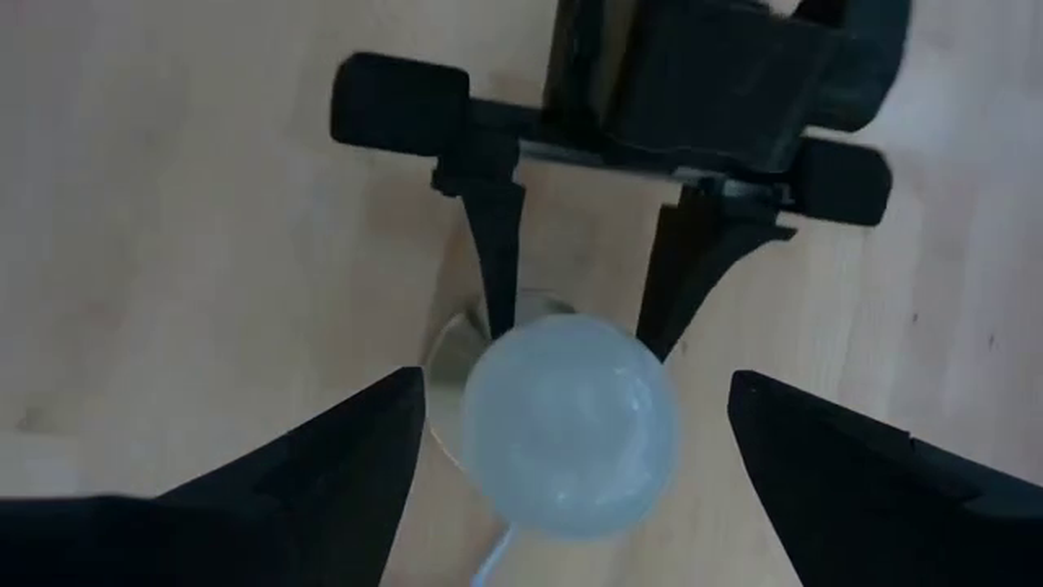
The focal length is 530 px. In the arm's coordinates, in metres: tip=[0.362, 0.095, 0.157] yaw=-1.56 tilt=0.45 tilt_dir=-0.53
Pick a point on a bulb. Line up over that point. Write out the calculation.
Bulb: at (569, 424)
Spot straight below the gripper: (547, 373)
Gap right in the image ~ 0.006 m
Gap up in the image ~ -0.013 m
Image right, in the arm's axes = (cos(yaw), sin(yaw)) = (cos(-1.56), sin(-1.56)) = (0.011, -1.000)
Image up, in the arm's axes = (-sin(yaw), cos(yaw)) = (1.000, 0.011)
Move = gap right * image right + gap up * image up = 0.006 * (0.011, -1.000) + (-0.013) * (1.000, 0.011) = (-0.013, -0.006) m
New position = tip + move = (0.362, 0.095) + (-0.013, -0.006) = (0.349, 0.089) m
Distance to move = sqrt((-0.013)**2 + (-0.006)**2) = 0.014 m
Lined up before moving (within 0.02 m)? 0.014 < 0.02, so yes
